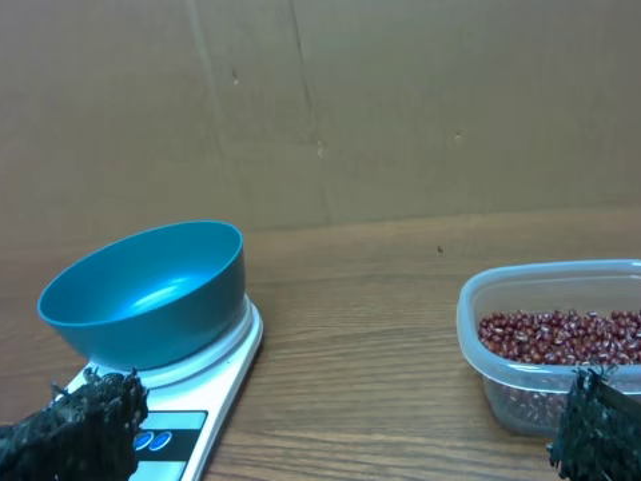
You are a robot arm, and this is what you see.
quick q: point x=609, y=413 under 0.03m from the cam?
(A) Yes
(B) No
(B)
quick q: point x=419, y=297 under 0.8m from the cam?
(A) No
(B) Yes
(B)
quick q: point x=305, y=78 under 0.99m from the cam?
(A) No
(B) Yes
(B)
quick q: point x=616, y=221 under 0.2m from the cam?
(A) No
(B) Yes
(A)
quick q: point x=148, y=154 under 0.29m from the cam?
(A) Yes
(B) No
(B)
